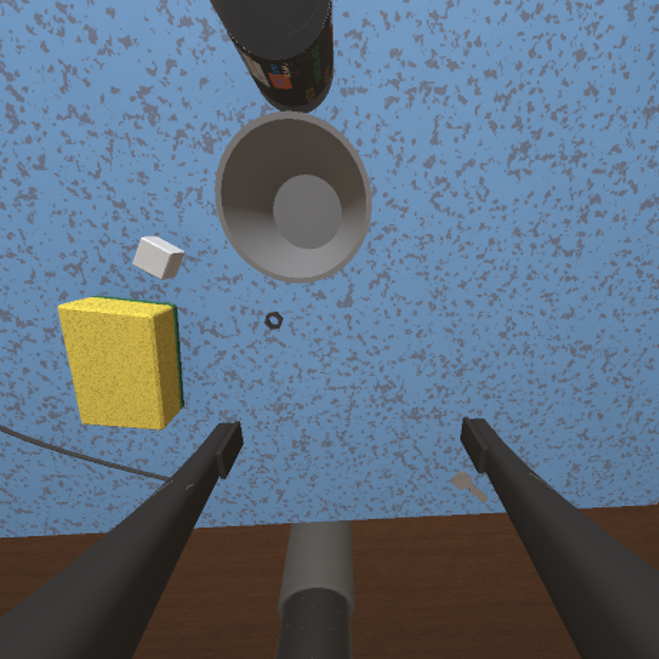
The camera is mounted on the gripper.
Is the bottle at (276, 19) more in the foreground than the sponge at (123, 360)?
Yes
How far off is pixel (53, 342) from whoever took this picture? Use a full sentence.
The distance between the lens and pixel (53, 342) is 27.5 cm.
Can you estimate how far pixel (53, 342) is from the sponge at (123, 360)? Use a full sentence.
The real-world distance between the sponge at (123, 360) and pixel (53, 342) is approximately 8.7 cm.
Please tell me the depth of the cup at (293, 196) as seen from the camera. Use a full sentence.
In camera coordinates, the cup at (293, 196) has a depth of 23.2 cm.
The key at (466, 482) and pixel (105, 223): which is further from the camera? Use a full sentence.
Between the key at (466, 482) and pixel (105, 223), the greater distance from the camera belongs to the key at (466, 482).
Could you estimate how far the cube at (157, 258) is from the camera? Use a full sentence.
Measured from the camera, the cube at (157, 258) is 23.1 cm away.
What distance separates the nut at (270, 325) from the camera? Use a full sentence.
The z-distance from the camera to the nut at (270, 325) is 25.9 cm.
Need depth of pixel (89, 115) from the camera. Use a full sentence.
The estimated depth of pixel (89, 115) from the camera is 22.8 cm.
